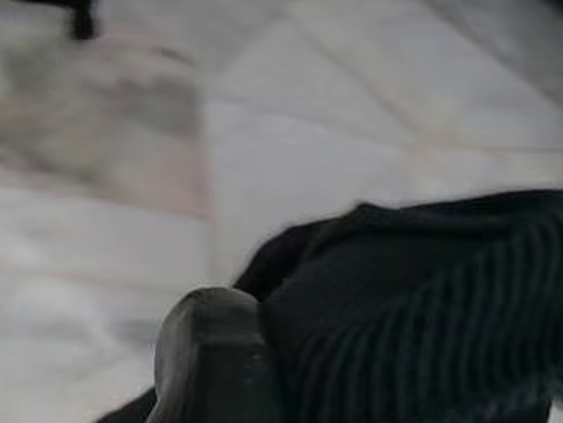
Prompt: What's the spatial distance between the point at x=56, y=171 and the point at x=27, y=230, in inches?
Response: About 3.9in.

Prompt: What's the spatial distance between the point at x=132, y=200 and the point at x=248, y=217, in inches?
Response: About 6.4in.

Prompt: What's the spatial distance between the point at x=70, y=166 and the point at x=76, y=91, in inches?
Response: About 5.2in.

Prompt: Pick the farther one: the point at x=27, y=230 or the point at x=195, y=70.
Response: The point at x=195, y=70.

Prompt: The point at x=56, y=171 — depth, in inches?
Response: About 35.5in.

Prompt: Find the distance between the point at x=248, y=217 and the camera. In inches, please.
Response: About 37.0in.

Prompt: Give the depth of the point at x=132, y=200 relative to the camera. In inches, please.
Response: About 35.7in.

Prompt: Give me the depth of the point at x=70, y=166. In inches, please.
Response: About 35.9in.

